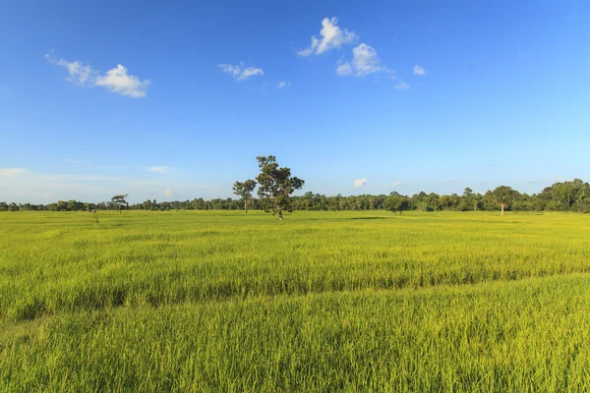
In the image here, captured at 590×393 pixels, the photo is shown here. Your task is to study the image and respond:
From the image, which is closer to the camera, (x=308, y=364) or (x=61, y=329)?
(x=308, y=364)

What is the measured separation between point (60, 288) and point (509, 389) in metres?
7.69

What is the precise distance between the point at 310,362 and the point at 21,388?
2.82m

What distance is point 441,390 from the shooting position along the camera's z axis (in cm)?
250

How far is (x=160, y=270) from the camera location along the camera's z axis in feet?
23.0

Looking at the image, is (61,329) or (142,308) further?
(142,308)

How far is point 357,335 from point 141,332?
304cm

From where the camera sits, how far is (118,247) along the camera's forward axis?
1123 centimetres

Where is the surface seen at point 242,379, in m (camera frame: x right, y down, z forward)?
(-0.50, 1.76, 2.51)

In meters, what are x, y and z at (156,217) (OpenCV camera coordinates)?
(-24.19, 3.70, 45.78)

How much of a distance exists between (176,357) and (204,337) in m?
0.51

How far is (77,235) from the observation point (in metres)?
16.0

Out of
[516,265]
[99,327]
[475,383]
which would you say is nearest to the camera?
[475,383]

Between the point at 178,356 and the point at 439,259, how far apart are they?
27.7 ft

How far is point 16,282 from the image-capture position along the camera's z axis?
236 inches

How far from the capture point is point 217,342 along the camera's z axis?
3.34 metres

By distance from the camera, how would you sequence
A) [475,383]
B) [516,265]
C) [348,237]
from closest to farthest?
[475,383], [516,265], [348,237]

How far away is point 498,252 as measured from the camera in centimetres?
1006

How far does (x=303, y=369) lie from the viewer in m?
2.76

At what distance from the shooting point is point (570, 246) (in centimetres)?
1211

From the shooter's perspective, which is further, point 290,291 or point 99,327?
point 290,291

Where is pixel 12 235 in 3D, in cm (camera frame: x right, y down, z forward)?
(-1828, 251, 1691)

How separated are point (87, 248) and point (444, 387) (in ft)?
43.3
